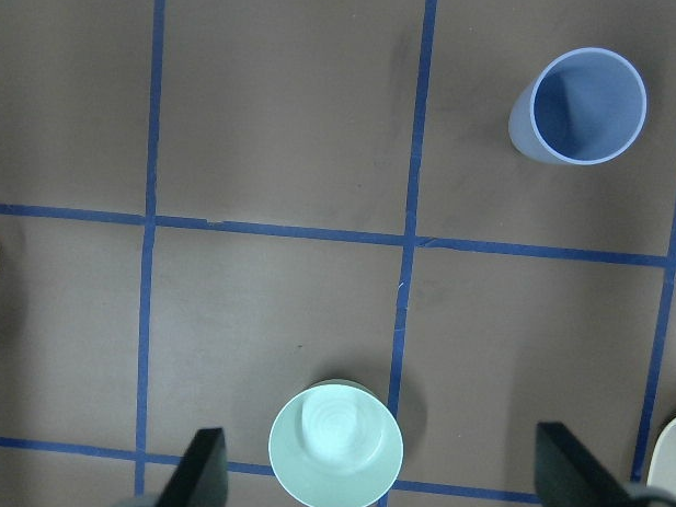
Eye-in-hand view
> How far does the camera sit from the mint-green bowl in mm? Format: JSON
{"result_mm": 492}
> How far apart, point to point, are point x=147, y=140 and point x=492, y=477 in mm? Format: JSON
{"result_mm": 457}
